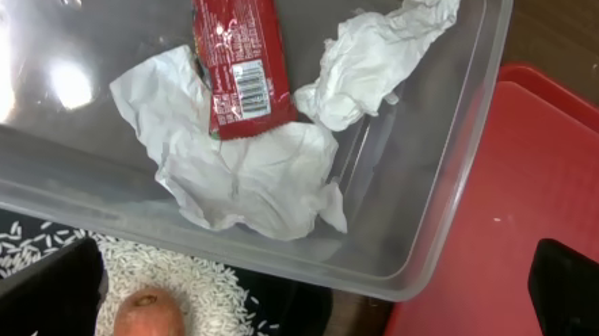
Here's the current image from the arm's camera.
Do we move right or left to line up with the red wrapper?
Left.
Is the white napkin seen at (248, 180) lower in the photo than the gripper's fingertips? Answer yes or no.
No.
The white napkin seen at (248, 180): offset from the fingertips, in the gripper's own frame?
Left 4.2 centimetres, down 8.3 centimetres, forward 14.4 centimetres.
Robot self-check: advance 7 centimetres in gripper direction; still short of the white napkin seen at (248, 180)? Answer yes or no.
Yes.
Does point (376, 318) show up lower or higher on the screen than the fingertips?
Lower.
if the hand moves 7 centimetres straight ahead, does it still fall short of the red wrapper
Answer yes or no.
Yes.
